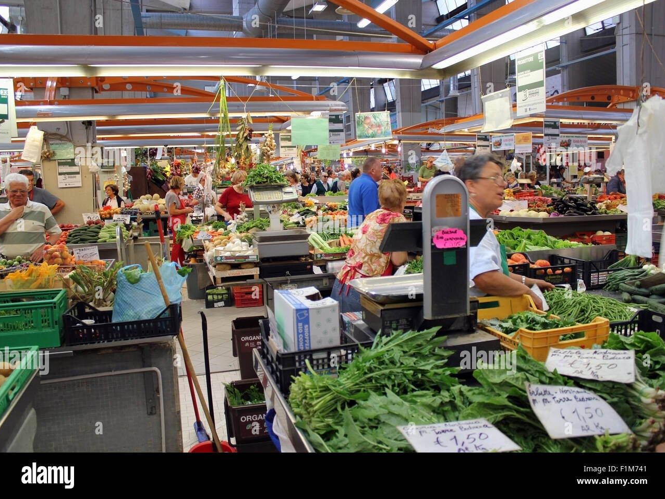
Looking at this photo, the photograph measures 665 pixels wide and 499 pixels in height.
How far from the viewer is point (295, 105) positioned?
8323 mm

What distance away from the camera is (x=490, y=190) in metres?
3.25

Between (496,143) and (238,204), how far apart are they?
27.1 feet

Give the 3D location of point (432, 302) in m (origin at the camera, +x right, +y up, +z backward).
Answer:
(0.43, -0.23, -2.26)

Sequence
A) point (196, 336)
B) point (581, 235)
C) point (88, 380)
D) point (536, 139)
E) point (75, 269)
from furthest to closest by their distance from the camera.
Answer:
point (536, 139) → point (581, 235) → point (196, 336) → point (75, 269) → point (88, 380)

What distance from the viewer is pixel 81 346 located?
3128mm

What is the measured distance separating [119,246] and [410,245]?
6760mm

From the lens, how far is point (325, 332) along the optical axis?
7.60ft

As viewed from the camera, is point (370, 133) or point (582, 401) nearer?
point (582, 401)

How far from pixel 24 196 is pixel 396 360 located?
18.0ft

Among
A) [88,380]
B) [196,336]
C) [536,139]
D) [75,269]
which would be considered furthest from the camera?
[536,139]

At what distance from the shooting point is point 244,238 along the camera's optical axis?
7.13 metres

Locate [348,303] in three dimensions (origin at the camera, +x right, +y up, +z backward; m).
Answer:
(0.14, -0.49, -4.76)

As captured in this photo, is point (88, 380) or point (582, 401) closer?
point (582, 401)

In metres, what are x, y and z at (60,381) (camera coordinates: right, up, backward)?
(-1.62, -0.79, -3.14)

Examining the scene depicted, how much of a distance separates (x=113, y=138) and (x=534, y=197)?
1053cm

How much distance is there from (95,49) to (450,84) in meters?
28.4

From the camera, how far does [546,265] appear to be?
5.17m

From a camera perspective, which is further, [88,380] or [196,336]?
[196,336]

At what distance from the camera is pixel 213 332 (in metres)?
7.02

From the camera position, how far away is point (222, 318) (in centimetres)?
779

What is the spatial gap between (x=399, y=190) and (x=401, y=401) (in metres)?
2.93

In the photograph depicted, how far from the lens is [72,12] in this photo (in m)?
8.59
